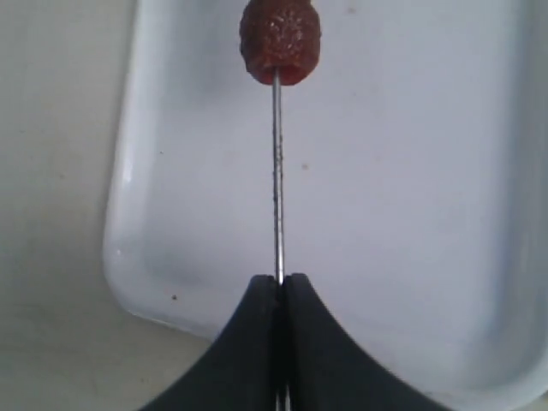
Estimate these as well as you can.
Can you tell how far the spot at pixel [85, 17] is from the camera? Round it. approximately 26 cm
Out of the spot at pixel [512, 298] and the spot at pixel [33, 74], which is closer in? the spot at pixel [512, 298]
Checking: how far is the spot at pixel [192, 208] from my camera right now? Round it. approximately 20 cm
